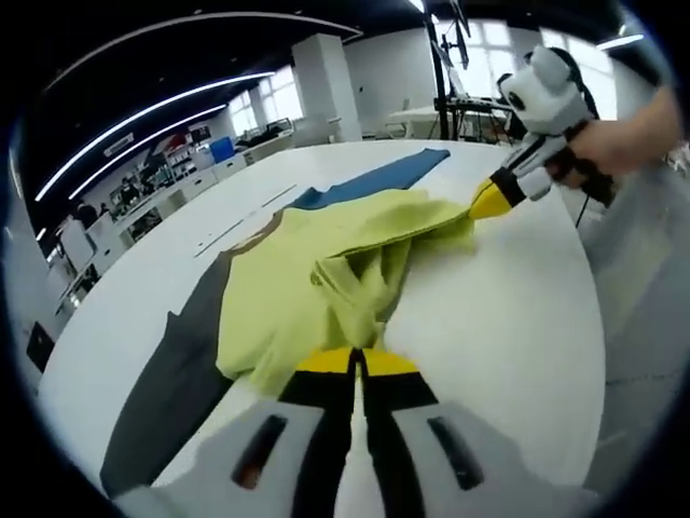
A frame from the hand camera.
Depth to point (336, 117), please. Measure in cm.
361.6

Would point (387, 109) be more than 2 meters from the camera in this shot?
Yep

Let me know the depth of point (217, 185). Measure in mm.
831

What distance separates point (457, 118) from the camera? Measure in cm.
143.6

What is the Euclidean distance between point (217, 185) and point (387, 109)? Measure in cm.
445.5

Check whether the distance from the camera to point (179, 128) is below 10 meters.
Yep

